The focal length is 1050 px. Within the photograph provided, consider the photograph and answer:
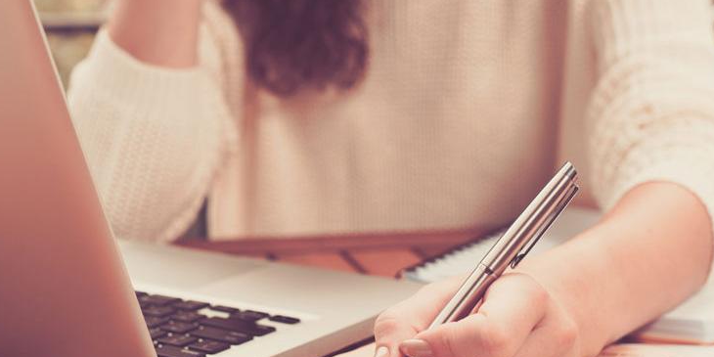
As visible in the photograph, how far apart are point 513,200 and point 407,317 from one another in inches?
34.2

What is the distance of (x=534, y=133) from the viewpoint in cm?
132

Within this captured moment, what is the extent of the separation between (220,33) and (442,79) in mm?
280

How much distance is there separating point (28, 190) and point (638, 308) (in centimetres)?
38

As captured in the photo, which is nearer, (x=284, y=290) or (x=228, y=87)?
(x=284, y=290)

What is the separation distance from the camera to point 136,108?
3.50 ft

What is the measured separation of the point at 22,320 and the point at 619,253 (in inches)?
14.3

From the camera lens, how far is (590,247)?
650 mm

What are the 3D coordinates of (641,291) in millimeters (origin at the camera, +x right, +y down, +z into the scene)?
(177, 71, 669)

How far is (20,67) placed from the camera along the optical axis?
43cm

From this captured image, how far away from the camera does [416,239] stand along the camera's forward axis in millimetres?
1015

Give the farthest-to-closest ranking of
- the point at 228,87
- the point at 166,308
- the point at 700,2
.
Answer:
the point at 228,87
the point at 700,2
the point at 166,308

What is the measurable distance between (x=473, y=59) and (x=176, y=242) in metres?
0.46

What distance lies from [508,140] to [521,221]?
85 centimetres

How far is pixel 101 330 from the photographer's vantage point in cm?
49

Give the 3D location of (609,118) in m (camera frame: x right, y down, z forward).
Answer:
(0.22, -0.05, 0.94)

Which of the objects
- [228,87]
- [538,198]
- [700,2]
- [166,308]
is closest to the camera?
[538,198]

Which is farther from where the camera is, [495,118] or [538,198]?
[495,118]

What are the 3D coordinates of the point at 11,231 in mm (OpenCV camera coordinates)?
(-163, 25, 488)

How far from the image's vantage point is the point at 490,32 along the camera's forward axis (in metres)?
1.29

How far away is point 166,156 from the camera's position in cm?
109

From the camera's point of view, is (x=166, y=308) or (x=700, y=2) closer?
(x=166, y=308)

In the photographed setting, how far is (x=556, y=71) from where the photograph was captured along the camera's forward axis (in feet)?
4.29
